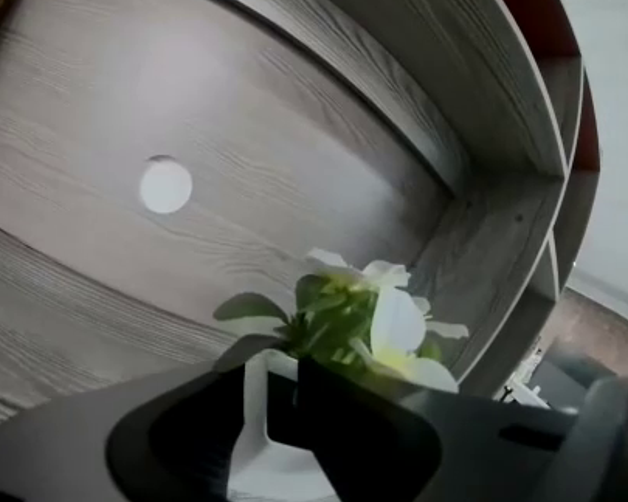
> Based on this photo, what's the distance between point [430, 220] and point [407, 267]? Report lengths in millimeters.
Around 67 mm
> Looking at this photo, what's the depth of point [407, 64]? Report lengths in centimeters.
Around 18.8 cm
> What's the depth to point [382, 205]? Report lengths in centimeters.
Around 25.9 cm
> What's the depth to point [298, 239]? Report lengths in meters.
Around 0.232 m
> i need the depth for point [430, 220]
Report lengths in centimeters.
Around 29.8 cm
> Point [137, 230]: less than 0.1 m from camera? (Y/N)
N
